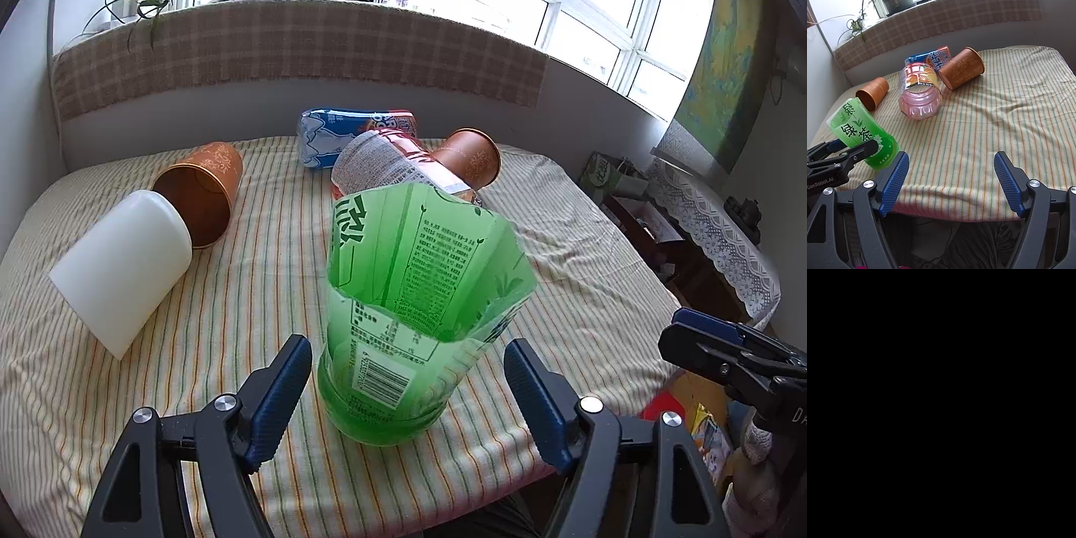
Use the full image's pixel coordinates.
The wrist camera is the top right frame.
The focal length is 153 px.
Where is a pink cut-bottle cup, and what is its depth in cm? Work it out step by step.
Location: (920, 95)
Edges: (899, 91), (939, 91)
Span in pixels = 939 - 899 = 40 px
Real span: about 6.9 cm
Distance from the camera = focal length * real span / span in pixels = 153 * 6.9 / 40 = 26.4 cm
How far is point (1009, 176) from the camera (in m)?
0.08
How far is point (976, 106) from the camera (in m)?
0.27
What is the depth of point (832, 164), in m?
0.12
